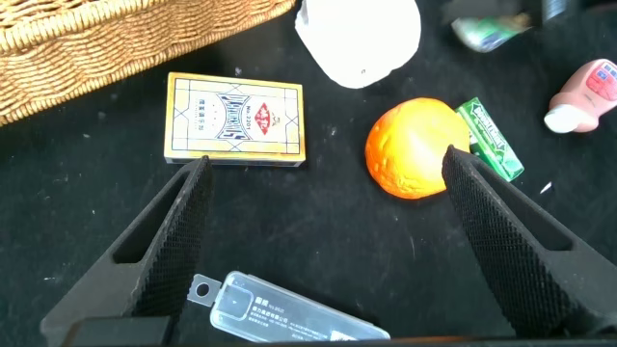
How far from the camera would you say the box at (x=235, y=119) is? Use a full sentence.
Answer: Measured from the camera, the box at (x=235, y=119) is 21.9 cm away.
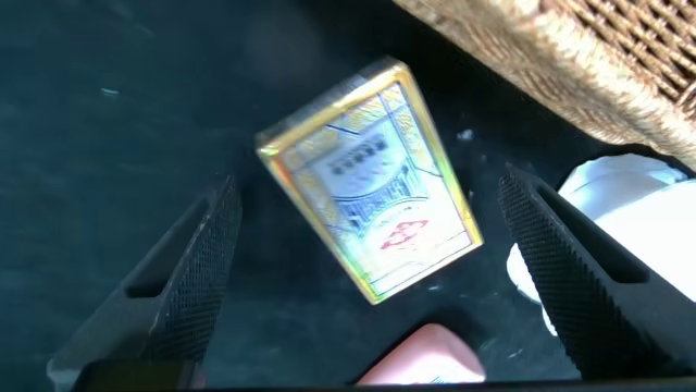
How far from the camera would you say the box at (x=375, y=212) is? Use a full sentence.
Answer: Measured from the camera, the box at (x=375, y=212) is 14.7 cm away.
